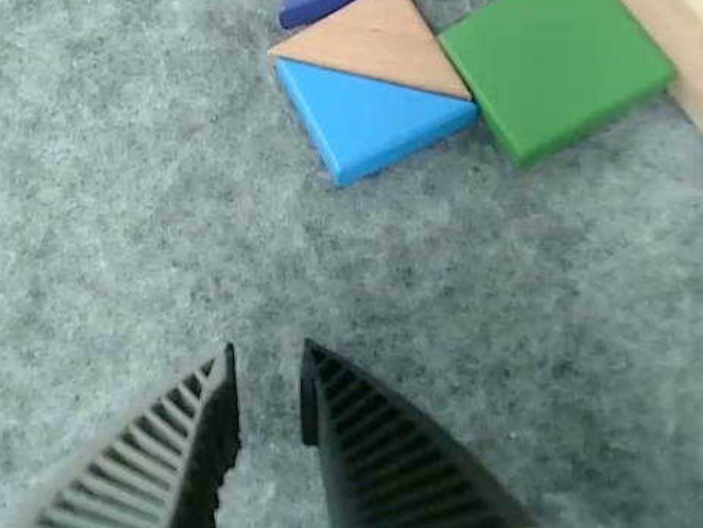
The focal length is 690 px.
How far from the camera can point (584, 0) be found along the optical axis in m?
0.149

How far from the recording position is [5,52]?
171 mm

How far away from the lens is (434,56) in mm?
150

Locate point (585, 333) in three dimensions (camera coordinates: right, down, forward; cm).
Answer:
(4.7, 1.4, 14.4)

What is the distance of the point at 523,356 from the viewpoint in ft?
0.474

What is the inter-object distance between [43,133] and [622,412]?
14.4 cm

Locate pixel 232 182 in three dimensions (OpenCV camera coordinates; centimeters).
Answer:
(-2.8, -1.9, 15.7)

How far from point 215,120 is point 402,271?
0.188 feet

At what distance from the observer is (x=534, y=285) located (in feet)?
0.482

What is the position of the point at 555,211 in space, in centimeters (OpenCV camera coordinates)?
(4.3, -1.1, 14.9)

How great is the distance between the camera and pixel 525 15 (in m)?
0.149

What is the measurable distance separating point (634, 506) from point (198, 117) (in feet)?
0.406

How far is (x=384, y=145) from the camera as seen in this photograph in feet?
0.481

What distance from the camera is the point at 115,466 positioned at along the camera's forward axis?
0.306 ft

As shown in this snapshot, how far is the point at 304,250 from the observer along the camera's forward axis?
152 mm

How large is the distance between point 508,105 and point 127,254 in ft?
0.295

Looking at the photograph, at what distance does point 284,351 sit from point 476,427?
0.138 ft

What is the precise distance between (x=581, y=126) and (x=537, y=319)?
0.133ft
